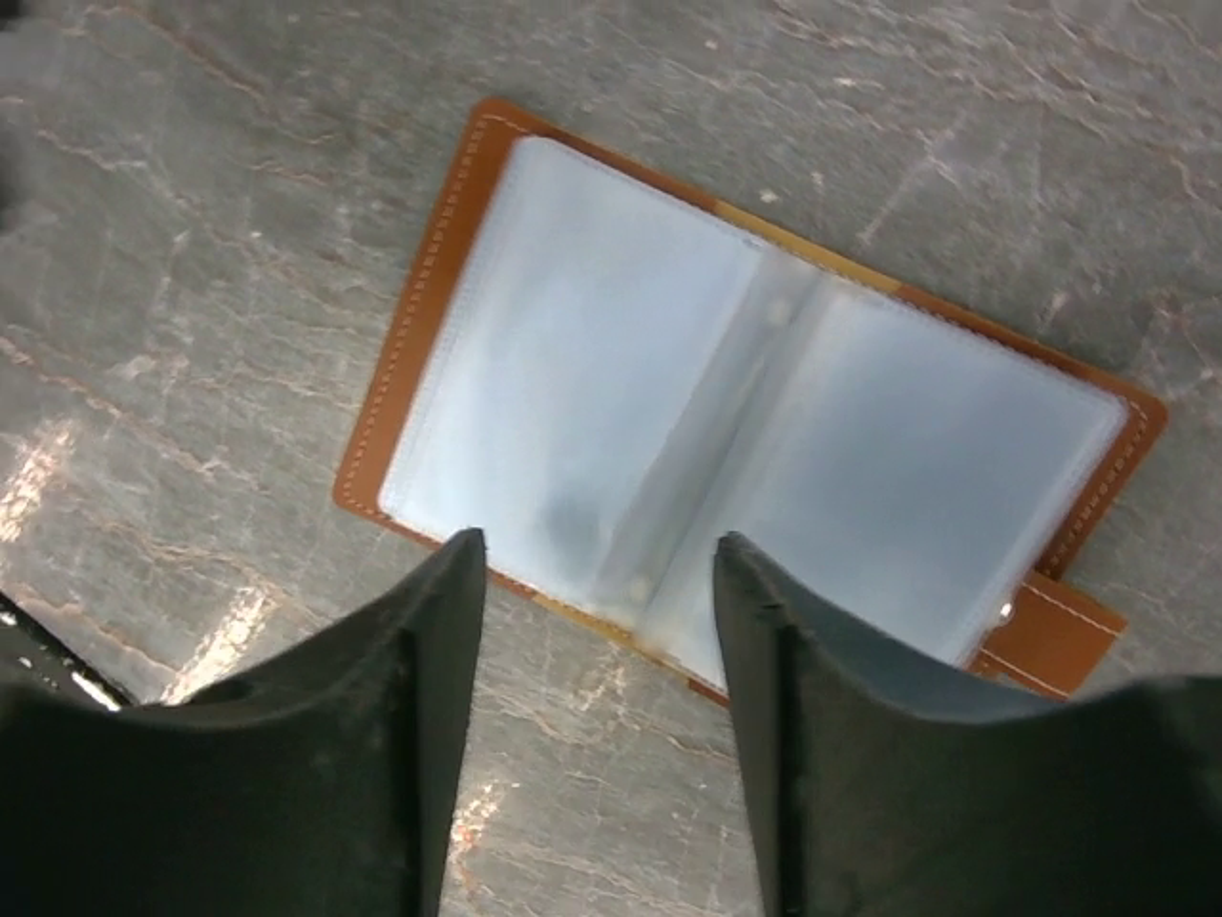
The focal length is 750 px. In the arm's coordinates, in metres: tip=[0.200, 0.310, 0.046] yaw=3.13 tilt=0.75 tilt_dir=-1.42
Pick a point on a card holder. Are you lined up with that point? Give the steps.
Card holder: at (608, 539)
Going straight down, the gripper lands at: (613, 521)
Offset right in the picture: about -0.001 m
Offset up in the picture: about -0.005 m
Picture right, in the arm's axes = (cos(yaw), sin(yaw)) = (cos(3.13), sin(3.13)) = (-1.000, 0.012)
Picture up, in the arm's axes = (-sin(yaw), cos(yaw)) = (-0.012, -1.000)
Move = offset right * picture right + offset up * picture up = -0.001 * (-1.000, 0.012) + (-0.005) * (-0.012, -1.000) = (0.001, 0.005) m
New position = tip + move = (0.200, 0.310) + (0.001, 0.005) = (0.201, 0.315) m
Length of the move = sqrt(0.001^2 + 0.005^2) = 0.005 m
Lined up (within 0.02 m)? 0.005 < 0.02, so yes
